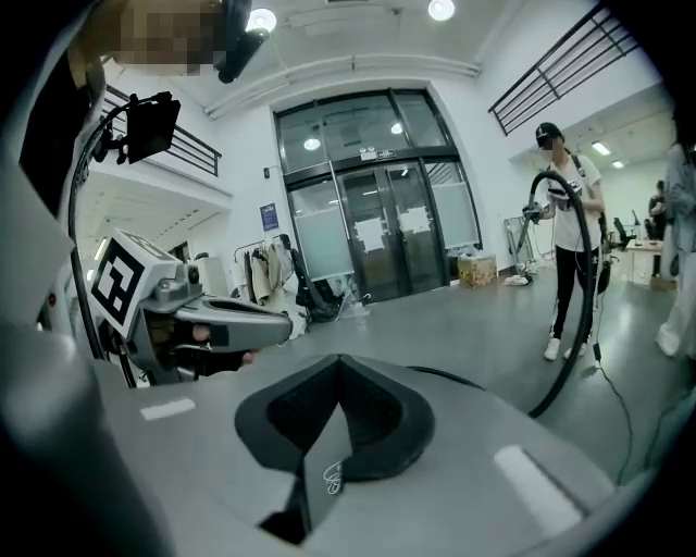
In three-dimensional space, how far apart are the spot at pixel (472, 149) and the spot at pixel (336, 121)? ~267.6 centimetres.
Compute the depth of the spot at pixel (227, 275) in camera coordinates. ~265.8 centimetres.
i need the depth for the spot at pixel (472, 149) ~213.8 centimetres.
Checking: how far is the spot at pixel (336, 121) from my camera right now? ~257.3 centimetres.
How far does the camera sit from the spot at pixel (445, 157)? ~247.1 centimetres.
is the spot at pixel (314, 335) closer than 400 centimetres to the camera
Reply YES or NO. YES.
